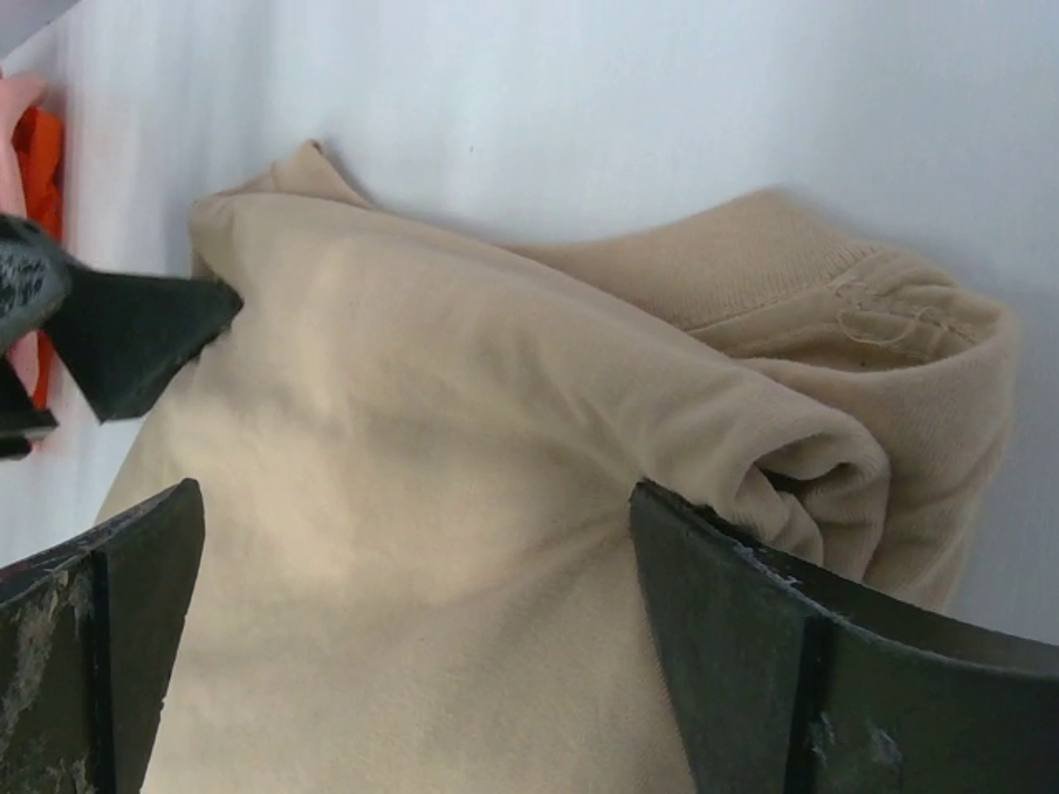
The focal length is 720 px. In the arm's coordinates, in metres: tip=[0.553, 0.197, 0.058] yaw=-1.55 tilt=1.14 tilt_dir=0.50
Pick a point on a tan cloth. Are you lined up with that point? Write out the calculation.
Tan cloth: at (434, 406)
Spot straight below the gripper: (494, 495)
Offset right in the image ≈ -0.017 m
Offset up in the image ≈ 0.021 m
Image right, in the arm's axes = (cos(yaw), sin(yaw)) = (cos(-1.55), sin(-1.55)) = (0.021, -1.000)
Image up, in the arm's axes = (-sin(yaw), cos(yaw)) = (1.000, 0.021)
Move = offset right * image right + offset up * image up = -0.017 * (0.021, -1.000) + 0.021 * (1.000, 0.021) = (0.021, 0.017) m
New position = tip + move = (0.553, 0.197) + (0.021, 0.017) = (0.574, 0.214) m
Distance to move = sqrt(0.021^2 + 0.017^2) = 0.027 m
Lined up (within 0.02 m)? 0.027 >= 0.02, so no
